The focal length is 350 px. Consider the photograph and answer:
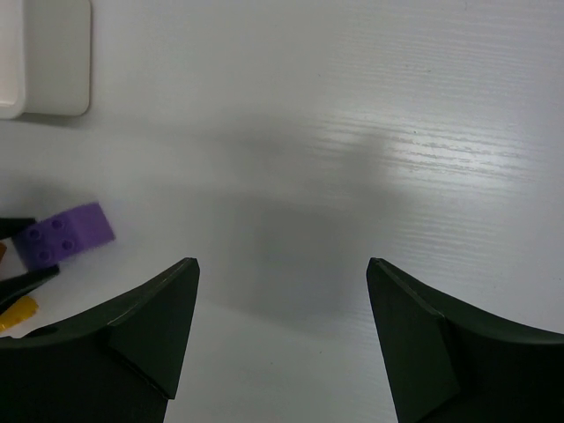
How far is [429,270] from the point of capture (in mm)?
219

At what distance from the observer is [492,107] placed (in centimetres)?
19.7

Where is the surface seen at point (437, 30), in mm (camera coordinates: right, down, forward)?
(85, -106, 197)

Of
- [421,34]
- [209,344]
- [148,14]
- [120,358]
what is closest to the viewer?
[120,358]

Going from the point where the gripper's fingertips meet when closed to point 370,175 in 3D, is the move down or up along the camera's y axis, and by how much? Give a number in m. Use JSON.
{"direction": "up", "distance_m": 0.047}

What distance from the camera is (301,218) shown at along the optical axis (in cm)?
23.2

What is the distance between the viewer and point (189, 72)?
0.232 m

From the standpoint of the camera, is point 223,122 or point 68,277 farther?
point 68,277

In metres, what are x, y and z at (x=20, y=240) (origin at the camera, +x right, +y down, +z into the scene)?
(-0.192, 0.017, 0.246)

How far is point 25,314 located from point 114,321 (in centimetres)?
27.6

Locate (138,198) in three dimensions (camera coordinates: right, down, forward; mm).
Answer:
(-111, -13, 256)

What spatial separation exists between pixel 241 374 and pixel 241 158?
0.531ft

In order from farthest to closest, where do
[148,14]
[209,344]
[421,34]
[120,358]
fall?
[209,344] → [148,14] → [421,34] → [120,358]

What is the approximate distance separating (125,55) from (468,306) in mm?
259

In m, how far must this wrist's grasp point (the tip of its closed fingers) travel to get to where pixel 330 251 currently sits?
0.088

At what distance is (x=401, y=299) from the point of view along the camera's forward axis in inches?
4.22

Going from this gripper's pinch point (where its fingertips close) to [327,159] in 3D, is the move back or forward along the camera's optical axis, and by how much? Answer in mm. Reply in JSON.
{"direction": "forward", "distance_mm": 73}

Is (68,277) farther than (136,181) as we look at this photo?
Yes

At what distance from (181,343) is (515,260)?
0.640 ft

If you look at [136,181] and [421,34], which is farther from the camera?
[136,181]

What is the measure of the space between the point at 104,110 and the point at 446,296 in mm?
256

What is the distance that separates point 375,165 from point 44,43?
212 mm

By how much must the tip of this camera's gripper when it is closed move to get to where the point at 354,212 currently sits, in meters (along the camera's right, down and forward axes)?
(0.045, -0.023, 0.075)

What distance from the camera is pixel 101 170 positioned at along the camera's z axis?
0.850ft

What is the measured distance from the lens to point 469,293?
0.216m

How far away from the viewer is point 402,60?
0.666 feet

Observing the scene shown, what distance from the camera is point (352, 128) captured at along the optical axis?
21.5 cm
